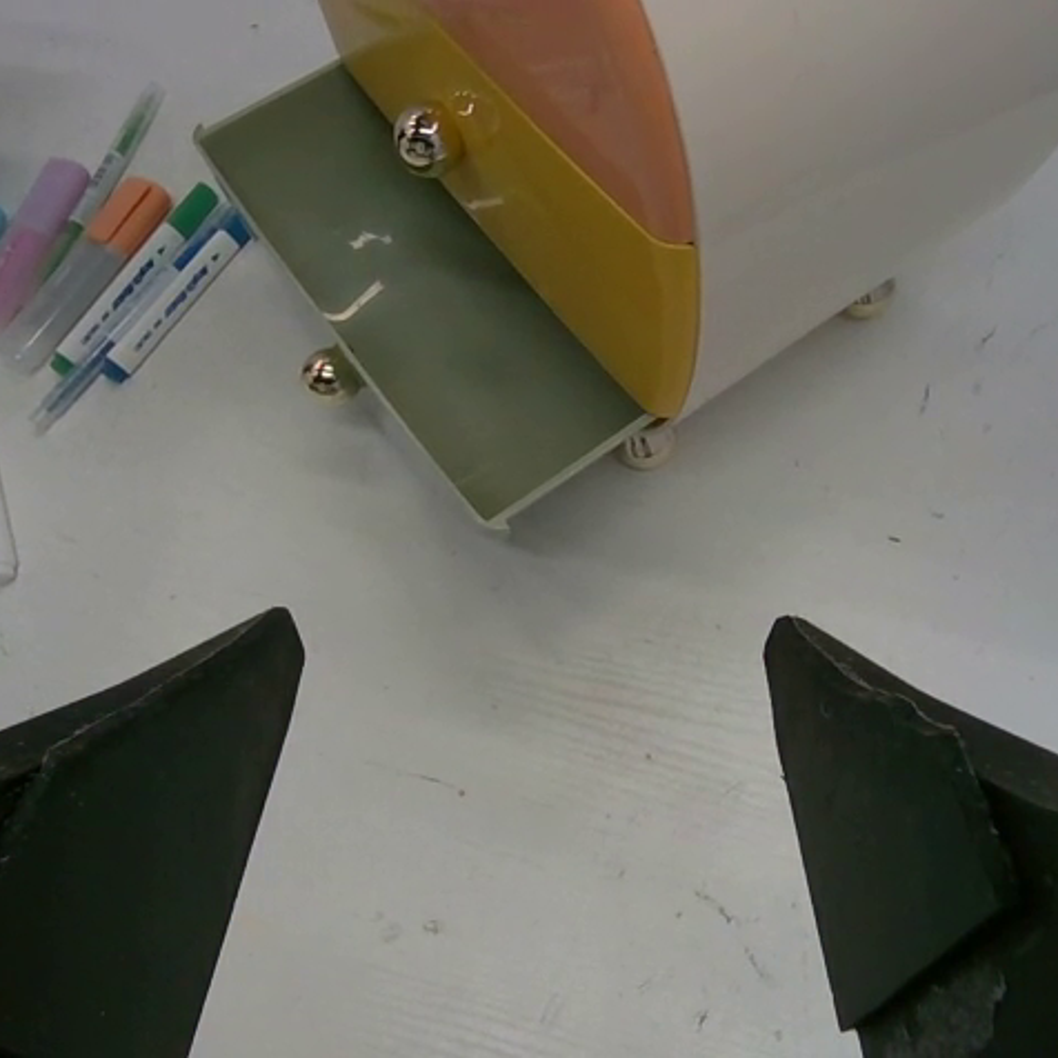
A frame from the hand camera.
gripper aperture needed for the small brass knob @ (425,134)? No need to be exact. 2 cm.
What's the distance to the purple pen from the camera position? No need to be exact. 43 cm.
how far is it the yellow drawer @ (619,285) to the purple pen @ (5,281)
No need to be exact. 35 cm.
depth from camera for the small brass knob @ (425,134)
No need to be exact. 27 cm.
